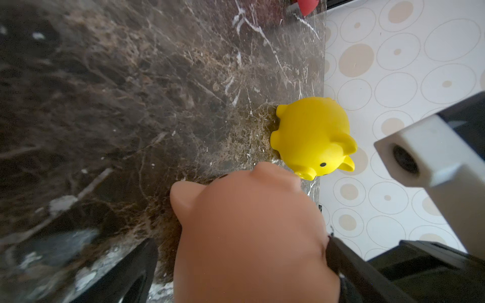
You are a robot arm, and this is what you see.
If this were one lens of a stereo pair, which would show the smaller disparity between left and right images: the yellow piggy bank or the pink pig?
the yellow piggy bank
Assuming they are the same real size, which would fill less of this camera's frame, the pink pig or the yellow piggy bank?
the yellow piggy bank
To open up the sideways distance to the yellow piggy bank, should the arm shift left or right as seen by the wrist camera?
left
